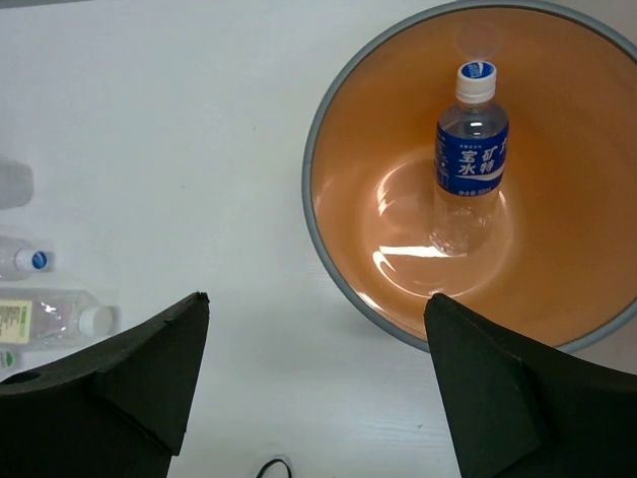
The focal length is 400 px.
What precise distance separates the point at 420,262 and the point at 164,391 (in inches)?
16.11

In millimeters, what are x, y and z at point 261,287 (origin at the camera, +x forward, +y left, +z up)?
(521, 74, -64)

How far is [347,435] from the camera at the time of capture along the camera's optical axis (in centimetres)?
48.4

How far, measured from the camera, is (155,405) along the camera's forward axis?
0.331ft

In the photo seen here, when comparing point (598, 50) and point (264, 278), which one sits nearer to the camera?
point (598, 50)

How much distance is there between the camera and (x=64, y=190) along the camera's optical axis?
581 millimetres

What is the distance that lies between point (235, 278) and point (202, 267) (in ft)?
0.162

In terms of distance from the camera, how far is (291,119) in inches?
21.28

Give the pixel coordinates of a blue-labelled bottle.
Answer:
[471, 159]

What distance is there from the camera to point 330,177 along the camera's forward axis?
322mm

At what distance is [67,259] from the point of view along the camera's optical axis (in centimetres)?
56.8

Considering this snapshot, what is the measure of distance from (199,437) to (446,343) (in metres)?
0.488

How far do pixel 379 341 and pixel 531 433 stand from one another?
0.427 meters

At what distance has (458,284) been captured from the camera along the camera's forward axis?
46.8 cm

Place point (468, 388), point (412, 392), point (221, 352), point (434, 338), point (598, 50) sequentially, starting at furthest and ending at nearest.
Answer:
point (221, 352) → point (412, 392) → point (598, 50) → point (434, 338) → point (468, 388)

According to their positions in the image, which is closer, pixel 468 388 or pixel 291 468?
pixel 468 388

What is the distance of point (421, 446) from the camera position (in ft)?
1.543

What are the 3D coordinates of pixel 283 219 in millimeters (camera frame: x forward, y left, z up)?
(527, 46, 25)
